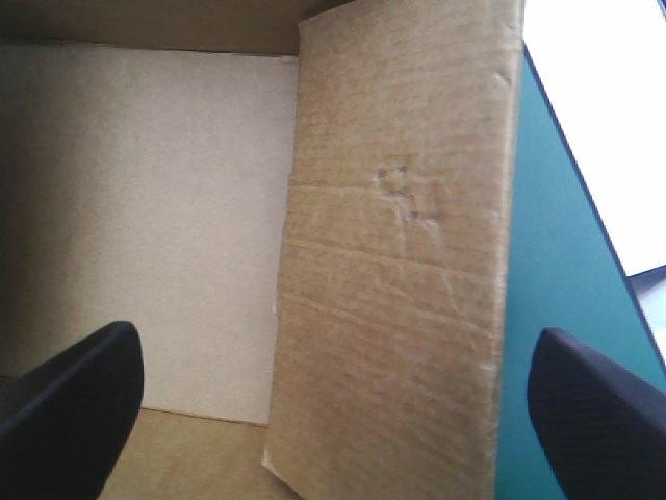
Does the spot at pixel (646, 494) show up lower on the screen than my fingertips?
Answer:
Yes
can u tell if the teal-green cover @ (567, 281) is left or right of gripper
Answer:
Right
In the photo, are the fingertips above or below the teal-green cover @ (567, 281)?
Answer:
Below
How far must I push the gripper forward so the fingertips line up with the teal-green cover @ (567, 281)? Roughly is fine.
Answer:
0.06 m
